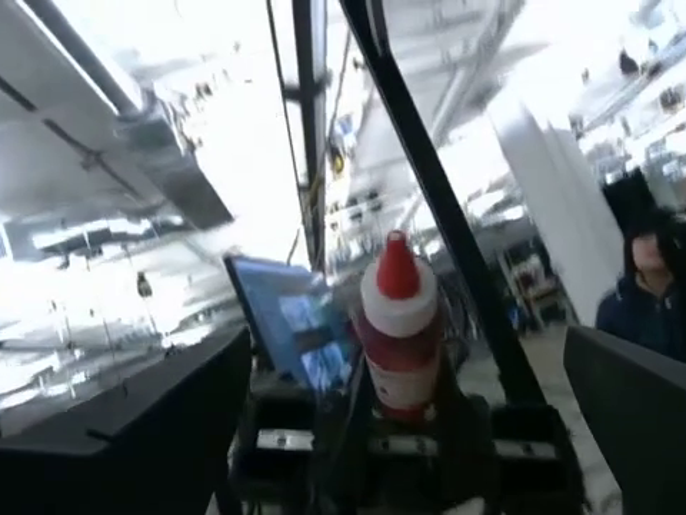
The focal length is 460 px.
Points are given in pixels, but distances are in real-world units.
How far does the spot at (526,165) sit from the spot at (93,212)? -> About 3.40 meters
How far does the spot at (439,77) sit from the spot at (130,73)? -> About 2.08 meters
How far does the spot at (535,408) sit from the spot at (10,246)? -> About 4.11 meters
